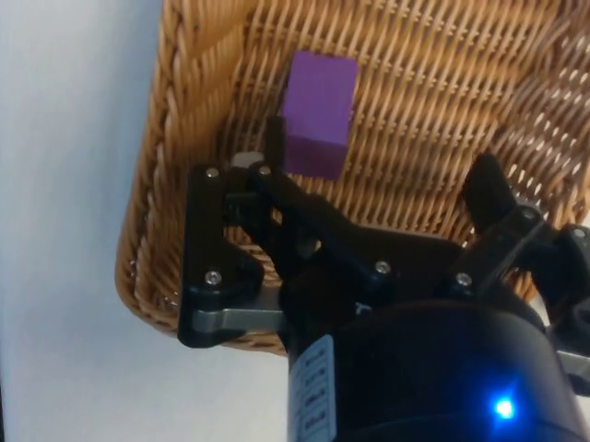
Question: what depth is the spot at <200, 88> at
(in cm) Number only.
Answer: 23.2

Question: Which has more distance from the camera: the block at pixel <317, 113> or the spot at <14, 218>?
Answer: spot at <14, 218>

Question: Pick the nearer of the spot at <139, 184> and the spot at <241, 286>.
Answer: spot at <241, 286>

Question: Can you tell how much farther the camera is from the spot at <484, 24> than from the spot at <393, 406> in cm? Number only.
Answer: 15.4

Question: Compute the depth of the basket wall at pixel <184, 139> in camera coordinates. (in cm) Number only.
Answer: 23.7

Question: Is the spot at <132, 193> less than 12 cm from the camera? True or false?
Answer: false

